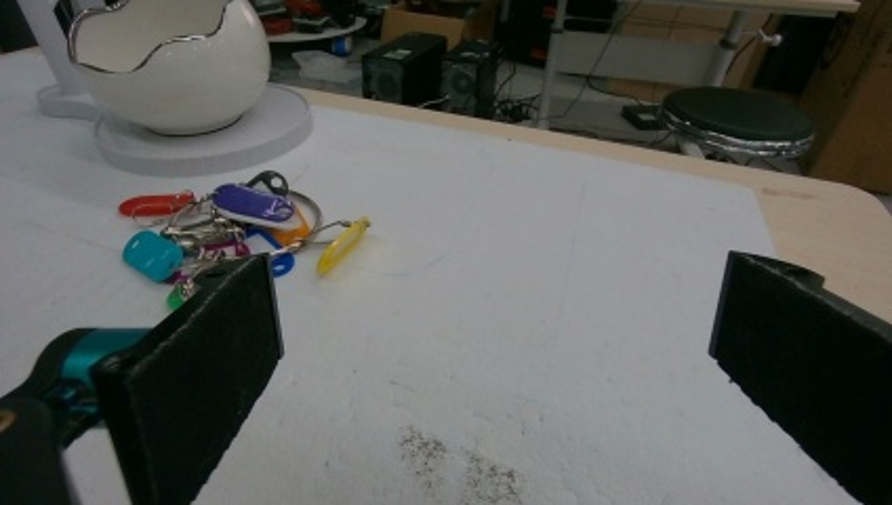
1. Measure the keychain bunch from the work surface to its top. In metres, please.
approximately 0.023 m
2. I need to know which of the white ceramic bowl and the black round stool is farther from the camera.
the black round stool
